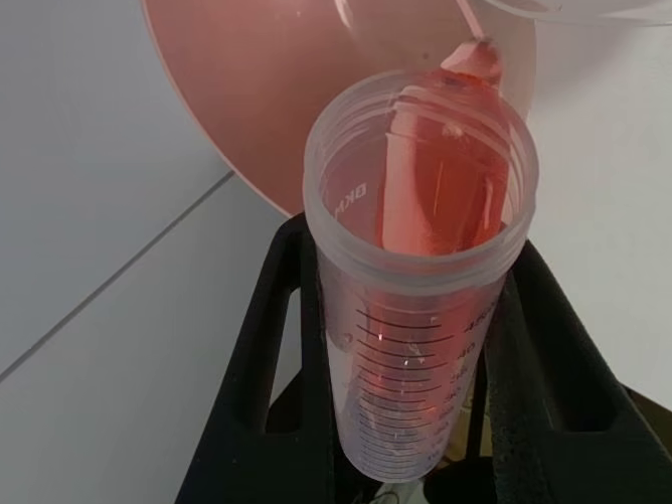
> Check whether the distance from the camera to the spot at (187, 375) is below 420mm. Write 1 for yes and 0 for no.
0
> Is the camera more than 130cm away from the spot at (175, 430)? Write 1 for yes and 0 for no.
0
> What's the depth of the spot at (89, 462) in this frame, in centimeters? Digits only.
47.7
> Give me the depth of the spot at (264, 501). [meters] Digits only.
0.071
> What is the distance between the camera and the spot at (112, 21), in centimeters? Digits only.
31.2
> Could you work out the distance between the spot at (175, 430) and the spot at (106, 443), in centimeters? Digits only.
10.0
